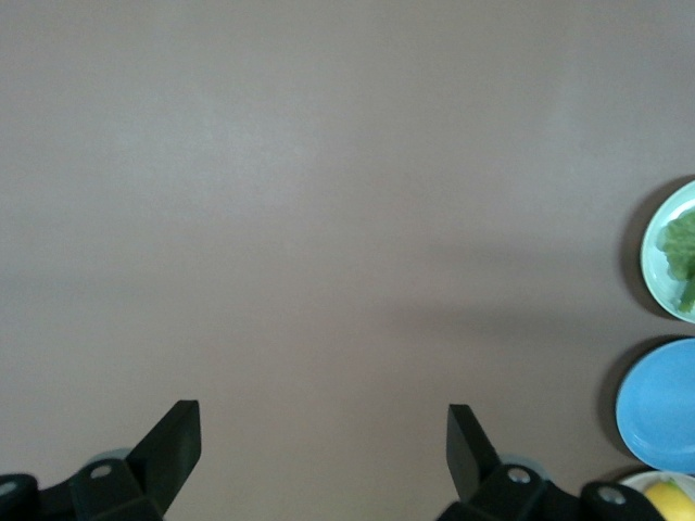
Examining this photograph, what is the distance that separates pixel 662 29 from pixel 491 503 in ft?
2.17

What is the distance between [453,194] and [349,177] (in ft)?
0.47

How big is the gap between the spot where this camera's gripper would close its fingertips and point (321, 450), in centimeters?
51.4

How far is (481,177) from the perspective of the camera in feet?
1.84

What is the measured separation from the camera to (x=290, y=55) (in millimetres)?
543

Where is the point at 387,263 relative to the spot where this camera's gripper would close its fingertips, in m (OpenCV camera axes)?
(0.060, -0.065, 0.418)

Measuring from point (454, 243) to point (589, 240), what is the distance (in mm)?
183

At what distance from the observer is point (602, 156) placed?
1.809ft

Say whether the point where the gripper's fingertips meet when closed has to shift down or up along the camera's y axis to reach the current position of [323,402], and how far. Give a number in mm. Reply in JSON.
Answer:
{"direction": "down", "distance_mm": 139}

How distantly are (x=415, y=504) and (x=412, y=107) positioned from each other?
578mm

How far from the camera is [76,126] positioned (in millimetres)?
564

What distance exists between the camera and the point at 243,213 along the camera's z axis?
1.890 feet

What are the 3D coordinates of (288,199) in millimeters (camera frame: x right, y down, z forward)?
(-85, -90, 571)

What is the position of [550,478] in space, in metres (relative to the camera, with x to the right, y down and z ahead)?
(0.298, 0.319, 0.625)

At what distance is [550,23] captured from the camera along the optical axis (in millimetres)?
528

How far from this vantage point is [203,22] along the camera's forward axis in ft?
1.77

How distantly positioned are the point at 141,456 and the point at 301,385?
514 millimetres

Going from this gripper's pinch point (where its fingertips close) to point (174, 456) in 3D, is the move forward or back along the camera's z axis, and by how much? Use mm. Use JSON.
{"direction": "back", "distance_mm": 36}

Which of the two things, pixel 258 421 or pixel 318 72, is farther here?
pixel 258 421

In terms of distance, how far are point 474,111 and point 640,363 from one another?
1.358 feet

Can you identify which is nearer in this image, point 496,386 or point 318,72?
point 318,72

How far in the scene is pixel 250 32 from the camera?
539mm

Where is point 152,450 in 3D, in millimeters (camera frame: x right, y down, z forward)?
(-55, 52, 116)

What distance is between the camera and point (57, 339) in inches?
24.17

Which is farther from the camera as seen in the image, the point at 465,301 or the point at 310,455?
the point at 310,455
